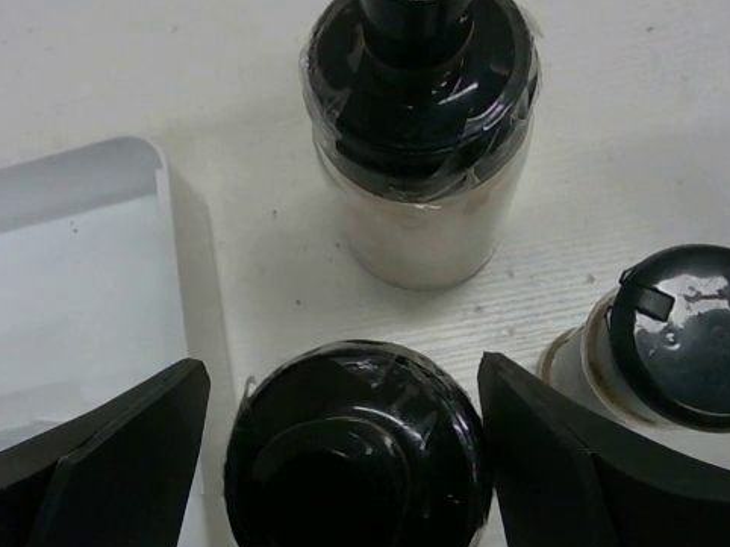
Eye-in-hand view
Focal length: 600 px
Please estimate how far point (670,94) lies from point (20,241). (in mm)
289 millimeters.
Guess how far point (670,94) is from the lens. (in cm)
25.4 centimeters.
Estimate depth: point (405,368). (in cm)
11.4 centimeters.
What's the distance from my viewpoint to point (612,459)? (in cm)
7.9 centimeters.
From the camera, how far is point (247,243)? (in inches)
10.0 inches.
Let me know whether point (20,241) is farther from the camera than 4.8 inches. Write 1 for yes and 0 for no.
1
